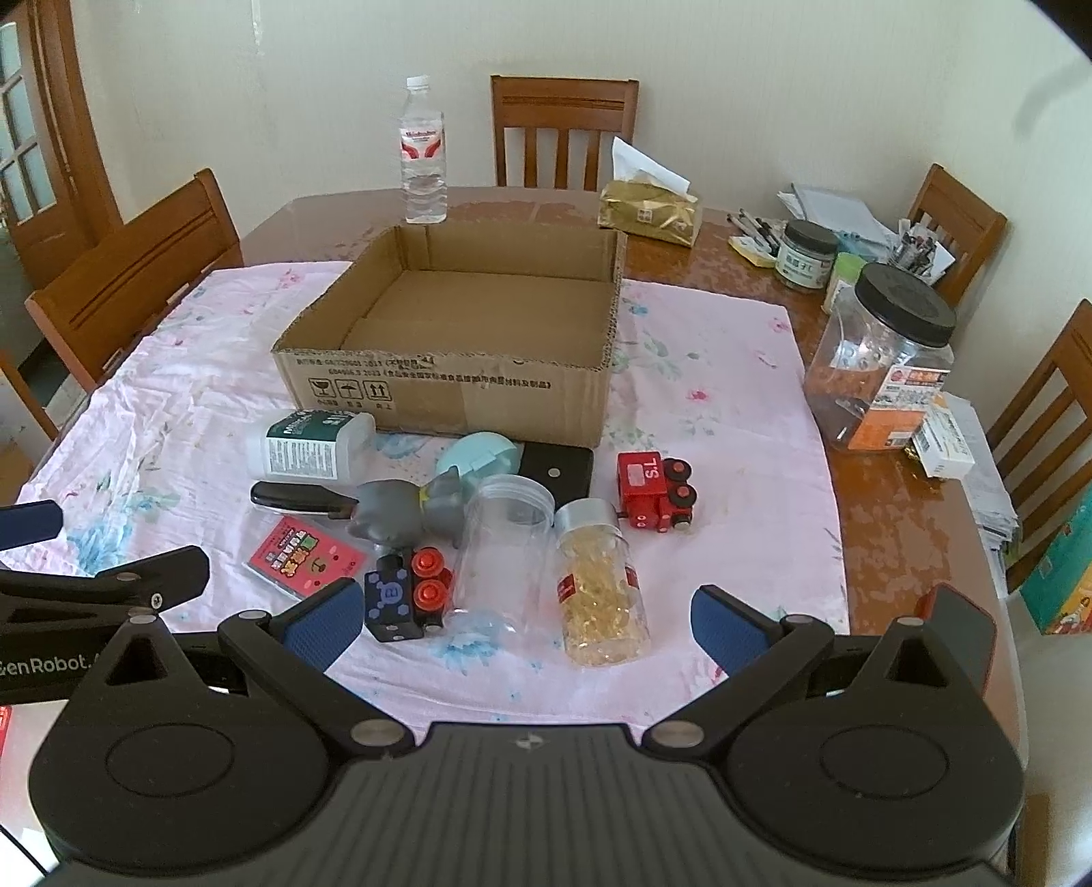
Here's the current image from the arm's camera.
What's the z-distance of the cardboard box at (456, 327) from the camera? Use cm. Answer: Looks like 45.4 cm.
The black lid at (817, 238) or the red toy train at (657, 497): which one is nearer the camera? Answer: That would be the red toy train.
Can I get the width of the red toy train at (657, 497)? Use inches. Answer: The red toy train at (657, 497): about 1.9 in.
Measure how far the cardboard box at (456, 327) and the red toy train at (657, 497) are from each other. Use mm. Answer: It comes to 249 mm.
